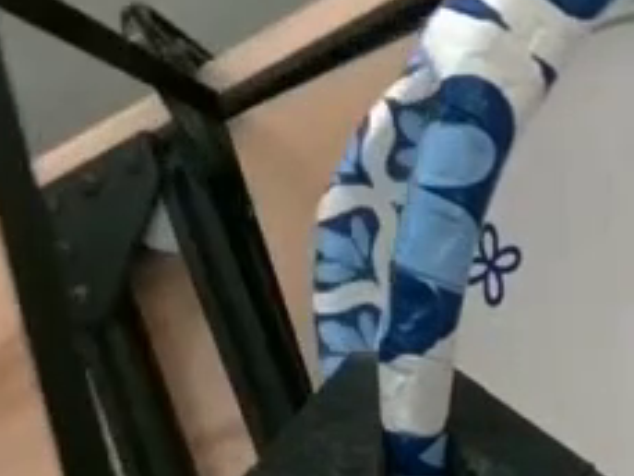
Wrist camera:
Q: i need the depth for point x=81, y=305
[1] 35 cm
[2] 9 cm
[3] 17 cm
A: [1] 35 cm
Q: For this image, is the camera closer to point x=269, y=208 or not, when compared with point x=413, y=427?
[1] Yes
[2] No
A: [2] No
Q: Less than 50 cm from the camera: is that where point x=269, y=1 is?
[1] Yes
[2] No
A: [2] No
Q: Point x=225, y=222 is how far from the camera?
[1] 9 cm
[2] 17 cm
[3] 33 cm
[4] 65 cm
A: [3] 33 cm
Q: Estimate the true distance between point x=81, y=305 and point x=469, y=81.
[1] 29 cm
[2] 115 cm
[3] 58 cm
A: [1] 29 cm
